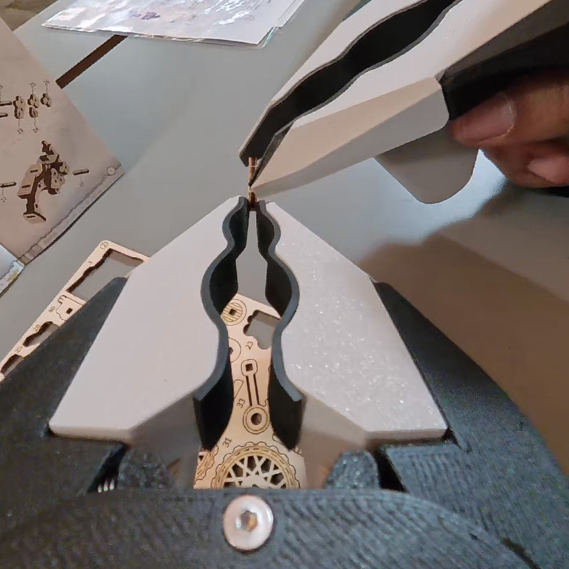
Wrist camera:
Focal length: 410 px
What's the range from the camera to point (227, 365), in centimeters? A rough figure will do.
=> around 8 centimeters
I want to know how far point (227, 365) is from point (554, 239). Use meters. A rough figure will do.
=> around 0.18 meters
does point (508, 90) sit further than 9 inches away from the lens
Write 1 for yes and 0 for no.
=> 0
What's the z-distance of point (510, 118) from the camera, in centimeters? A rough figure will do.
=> around 12 centimeters
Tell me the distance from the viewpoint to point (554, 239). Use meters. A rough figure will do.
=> around 0.20 meters
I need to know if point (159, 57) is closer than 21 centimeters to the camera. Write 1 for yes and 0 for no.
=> 0
